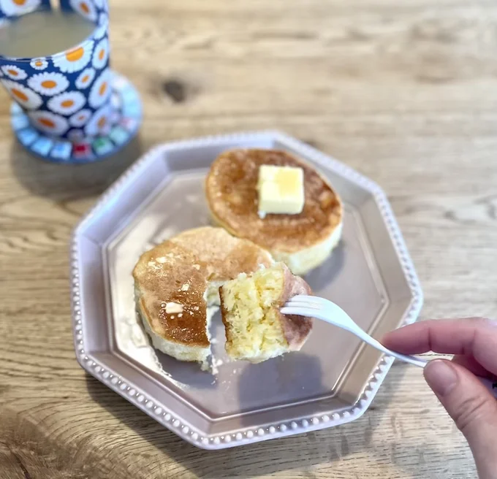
Where along the depth axis is the butter pat at pixel column 281, row 190, counting from the camera?
[1] 0.475 m
[2] 1.305 m
[3] 0.788 m
1
Could you estimate how far the white plastic fork at pixel column 340, row 320 is from the camera?
[1] 0.418 m
[2] 0.214 m
[3] 0.816 m
1
Assess if the spot at column 16, row 178 is at a larger distance from the camera than the cut piece of pancake at pixel column 188, row 287.
[1] No
[2] Yes
2
is the thick fluffy pancake at pixel column 272, row 228 closer than 0.2 m to the camera
[1] Yes
[2] No
2
